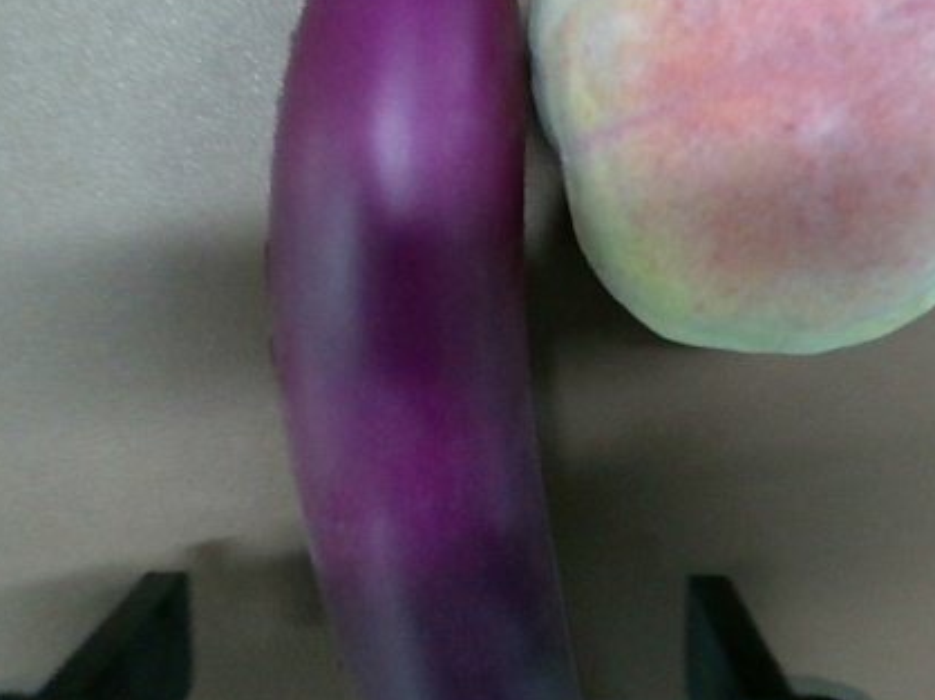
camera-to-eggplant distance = 12.4 centimetres.
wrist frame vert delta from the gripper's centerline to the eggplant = 4.7 centimetres up.
